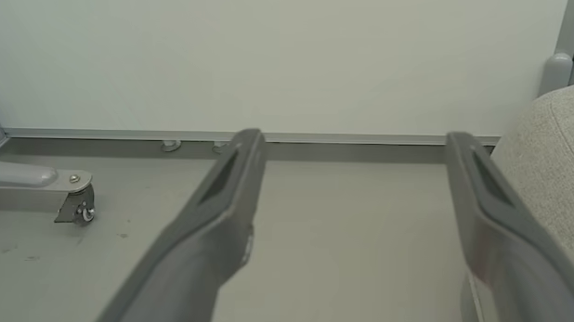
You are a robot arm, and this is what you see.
The surface at (x=380, y=121) appears at a camera distance of 0.752 m.
Looking through the camera, the surface at (x=93, y=219) is about 0.800 m away.
The z-distance from the camera to the surface at (x=92, y=206) is 0.786 m.
